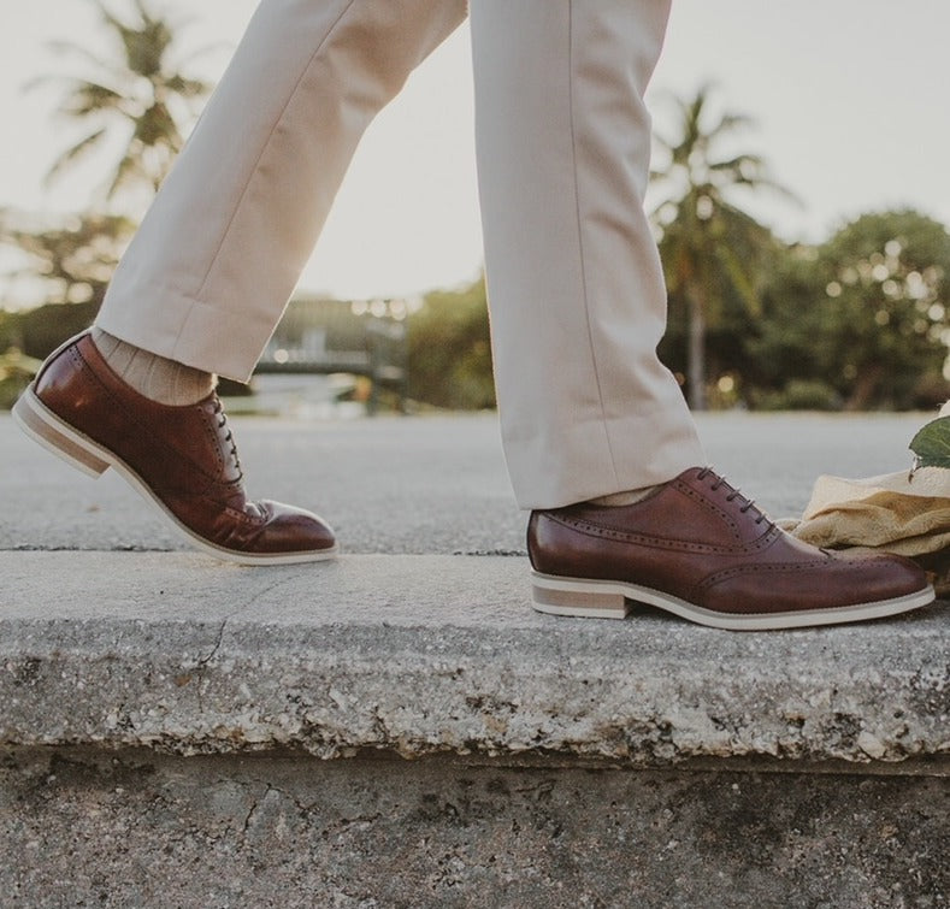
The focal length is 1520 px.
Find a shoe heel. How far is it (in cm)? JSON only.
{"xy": [55, 435], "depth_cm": 122.5}
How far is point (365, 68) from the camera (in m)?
1.186
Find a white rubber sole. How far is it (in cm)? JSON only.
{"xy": [630, 594], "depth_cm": 108.7}
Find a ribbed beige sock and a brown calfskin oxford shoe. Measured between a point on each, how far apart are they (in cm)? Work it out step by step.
Ribbed beige sock: pixel (153, 372), depth ≈ 122.8 cm
Brown calfskin oxford shoe: pixel (708, 565), depth ≈ 107.7 cm
Difference in the image plane ≈ 44.8 cm
Depth difference = 122.8 − 107.7 = 15.1 cm
Total distance = √(difference in the image plane² + depth difference²) = √(44.8² + 15.1²) = 47.3 cm
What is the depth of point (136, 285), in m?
1.198
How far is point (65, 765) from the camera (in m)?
1.081
